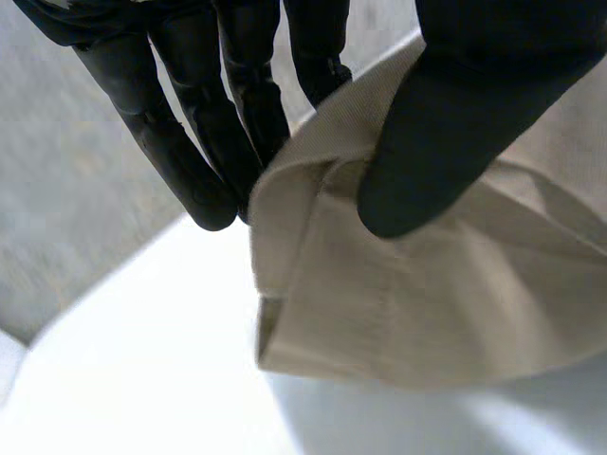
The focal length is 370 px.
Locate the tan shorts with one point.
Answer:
[426, 294]

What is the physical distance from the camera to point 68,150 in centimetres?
51.5

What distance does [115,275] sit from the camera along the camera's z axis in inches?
22.51

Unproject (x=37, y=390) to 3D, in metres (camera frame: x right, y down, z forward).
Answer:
(-0.313, 0.187, 0.432)

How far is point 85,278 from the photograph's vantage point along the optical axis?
575 mm

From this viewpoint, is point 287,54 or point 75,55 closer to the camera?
point 75,55

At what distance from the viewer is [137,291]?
49.1 cm

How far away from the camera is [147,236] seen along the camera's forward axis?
0.59m

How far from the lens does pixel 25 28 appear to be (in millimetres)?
459

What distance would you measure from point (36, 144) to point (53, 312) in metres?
0.25

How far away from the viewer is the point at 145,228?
59.1cm

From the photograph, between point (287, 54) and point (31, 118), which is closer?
point (31, 118)

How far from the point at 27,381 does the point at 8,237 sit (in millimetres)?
199

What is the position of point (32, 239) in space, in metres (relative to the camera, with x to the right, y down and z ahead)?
(-0.390, 0.012, 0.529)

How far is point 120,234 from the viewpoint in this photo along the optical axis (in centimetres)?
57.8

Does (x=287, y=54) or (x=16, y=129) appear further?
(x=287, y=54)

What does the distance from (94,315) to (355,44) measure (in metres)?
0.60

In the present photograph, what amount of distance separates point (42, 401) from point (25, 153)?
318mm
